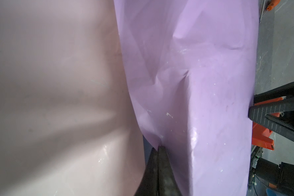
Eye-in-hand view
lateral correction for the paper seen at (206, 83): right: 0.032 m
